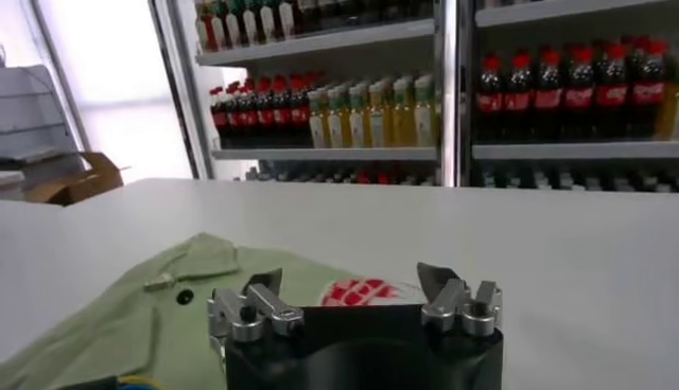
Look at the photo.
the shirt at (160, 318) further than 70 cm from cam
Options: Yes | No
No
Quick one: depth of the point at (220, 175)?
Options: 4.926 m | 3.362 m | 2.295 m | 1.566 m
2.295 m
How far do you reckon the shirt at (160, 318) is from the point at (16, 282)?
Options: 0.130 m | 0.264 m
0.264 m
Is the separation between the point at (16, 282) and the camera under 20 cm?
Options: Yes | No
No
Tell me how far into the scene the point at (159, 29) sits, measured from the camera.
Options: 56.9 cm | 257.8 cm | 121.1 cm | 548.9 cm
121.1 cm
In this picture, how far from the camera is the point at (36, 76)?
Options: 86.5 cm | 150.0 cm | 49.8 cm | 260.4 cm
260.4 cm
